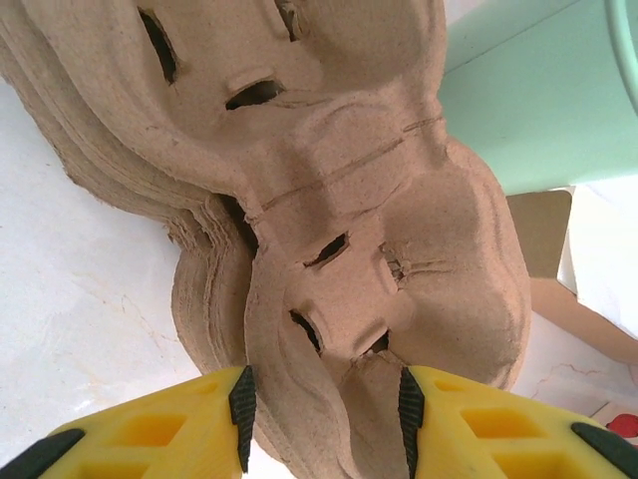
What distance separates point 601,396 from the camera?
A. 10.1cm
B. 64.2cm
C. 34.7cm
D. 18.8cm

C

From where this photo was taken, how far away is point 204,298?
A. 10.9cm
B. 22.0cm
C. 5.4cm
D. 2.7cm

A

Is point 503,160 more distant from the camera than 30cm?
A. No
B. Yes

A

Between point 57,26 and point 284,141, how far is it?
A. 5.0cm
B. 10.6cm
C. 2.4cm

A

